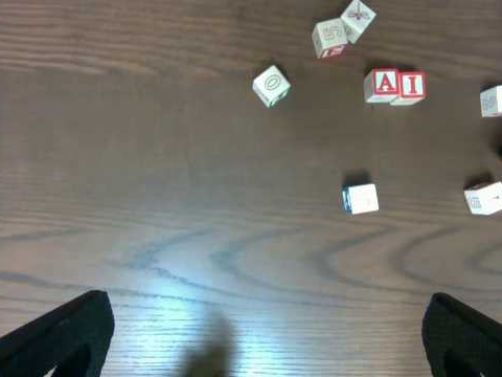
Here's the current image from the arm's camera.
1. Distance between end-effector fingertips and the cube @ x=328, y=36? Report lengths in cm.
35.6 centimeters in a straight line.
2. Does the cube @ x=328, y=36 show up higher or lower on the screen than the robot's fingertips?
The cube @ x=328, y=36 is higher in the camera image.
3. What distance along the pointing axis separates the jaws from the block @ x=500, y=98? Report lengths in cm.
Approximately 32.5 centimeters.
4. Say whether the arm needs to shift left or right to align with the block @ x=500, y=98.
My answer: right.
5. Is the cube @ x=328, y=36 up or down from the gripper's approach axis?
Go up.
